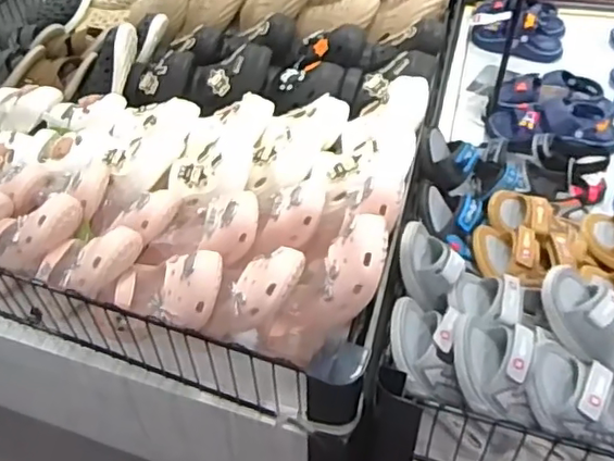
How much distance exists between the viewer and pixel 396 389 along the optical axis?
2.348 ft

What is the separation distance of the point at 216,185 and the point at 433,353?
0.375 m

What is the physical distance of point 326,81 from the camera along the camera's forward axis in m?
1.057

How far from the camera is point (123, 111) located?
105.1cm

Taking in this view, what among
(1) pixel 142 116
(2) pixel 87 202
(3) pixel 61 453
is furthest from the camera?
(3) pixel 61 453

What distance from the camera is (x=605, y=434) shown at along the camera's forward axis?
28.64 inches

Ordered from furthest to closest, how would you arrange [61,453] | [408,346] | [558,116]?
[61,453]
[558,116]
[408,346]

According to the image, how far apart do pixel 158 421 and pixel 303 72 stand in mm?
613

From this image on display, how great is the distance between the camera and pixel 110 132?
1039mm

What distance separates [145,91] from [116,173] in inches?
8.39

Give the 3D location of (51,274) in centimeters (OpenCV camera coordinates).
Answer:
(-35.6, 6.1, 84.6)

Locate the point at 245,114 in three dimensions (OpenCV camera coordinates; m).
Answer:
(-0.102, -0.187, 0.993)

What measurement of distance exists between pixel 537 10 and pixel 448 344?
3.050 ft

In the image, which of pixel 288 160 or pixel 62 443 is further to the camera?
pixel 62 443

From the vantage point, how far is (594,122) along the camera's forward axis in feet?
3.765

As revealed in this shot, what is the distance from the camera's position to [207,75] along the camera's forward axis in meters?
1.096

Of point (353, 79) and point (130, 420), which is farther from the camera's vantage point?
point (353, 79)

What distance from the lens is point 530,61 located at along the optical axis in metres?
1.324

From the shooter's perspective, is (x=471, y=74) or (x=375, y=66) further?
(x=471, y=74)

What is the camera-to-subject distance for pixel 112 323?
31.90 inches

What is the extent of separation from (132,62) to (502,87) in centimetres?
70.4

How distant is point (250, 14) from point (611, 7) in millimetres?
853

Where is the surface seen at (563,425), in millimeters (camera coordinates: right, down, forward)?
(270, 205, 742)
